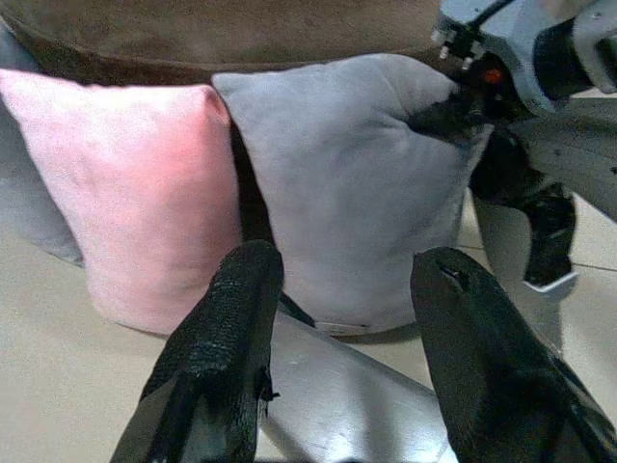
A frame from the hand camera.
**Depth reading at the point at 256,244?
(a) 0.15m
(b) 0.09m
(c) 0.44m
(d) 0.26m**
(b) 0.09m

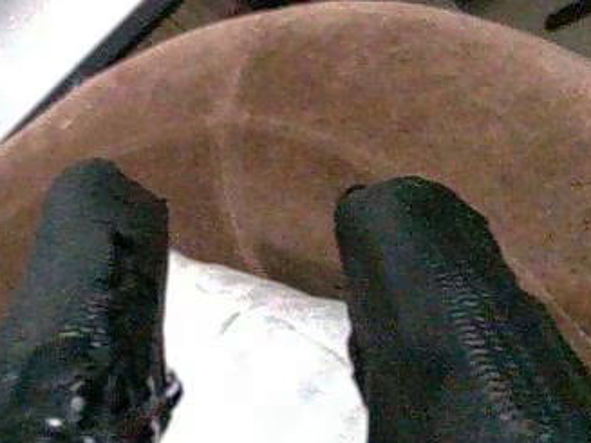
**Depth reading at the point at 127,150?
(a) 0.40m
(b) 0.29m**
(a) 0.40m

